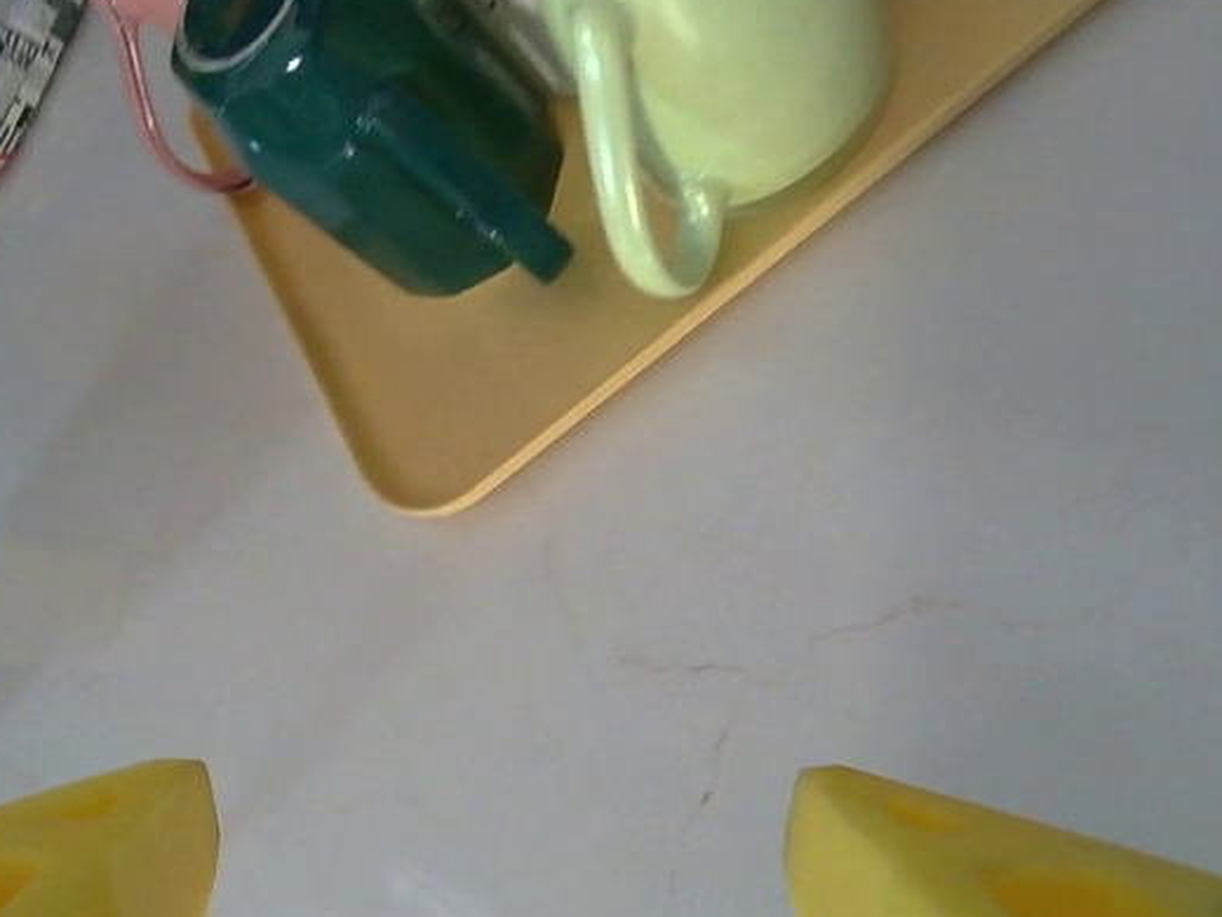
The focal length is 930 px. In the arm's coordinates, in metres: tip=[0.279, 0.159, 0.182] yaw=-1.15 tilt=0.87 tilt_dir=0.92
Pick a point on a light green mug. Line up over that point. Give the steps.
Light green mug: pixel (729, 52)
Going straight down, the gripper lands at: (825, 762)
Offset right in the image ~ 0.007 m (measured parallel to the ground, though from here the point appears left of the landing spot)
Offset up in the image ~ 0.161 m
Image right, in the arm's axes = (cos(yaw), sin(yaw)) = (cos(-1.15), sin(-1.15)) = (0.408, -0.913)
Image up, in the arm's axes = (-sin(yaw), cos(yaw)) = (0.913, 0.408)
Move = offset right * image right + offset up * image up = 0.007 * (0.408, -0.913) + 0.161 * (0.913, 0.408) = (0.150, 0.059) m
New position = tip + move = (0.279, 0.159) + (0.150, 0.059) = (0.429, 0.218) m
Distance to move = sqrt(0.150**2 + 0.059**2) = 0.161 m
Lined up before moving (within 0.02 m)? 0.161 >= 0.02, so no
